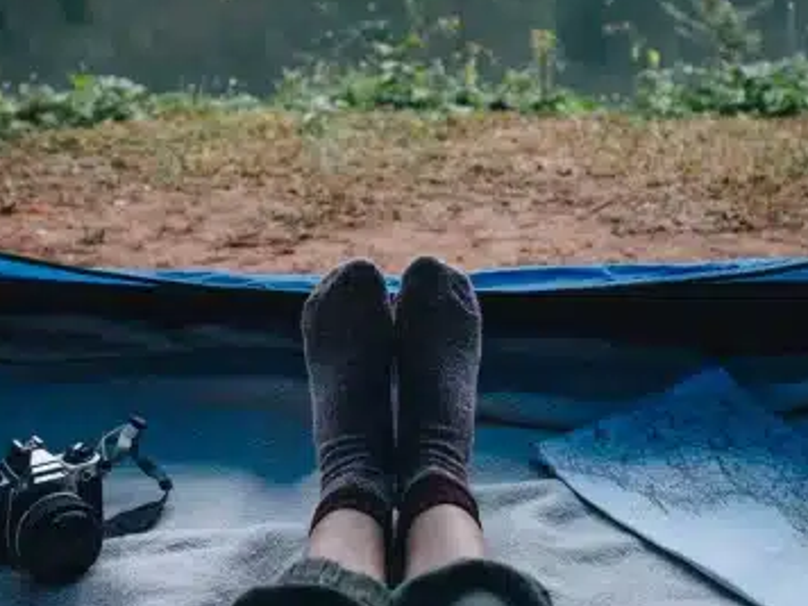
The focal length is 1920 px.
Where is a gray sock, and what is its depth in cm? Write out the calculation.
Position in the image: (350, 389)
Endpoints: (346, 264), (355, 509)
Apparent size = √((355 - 346)² + (509 - 264)²) = 245 px
True size ≈ 22.7 cm
Distance from the camera = focal length · true size / apparent size = 1920 · 22.7 / 245 = 177.9 cm
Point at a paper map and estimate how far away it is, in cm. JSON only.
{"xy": [784, 516], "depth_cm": 170.4}
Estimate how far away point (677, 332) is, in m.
2.007
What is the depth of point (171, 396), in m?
1.953
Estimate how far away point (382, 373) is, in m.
1.788
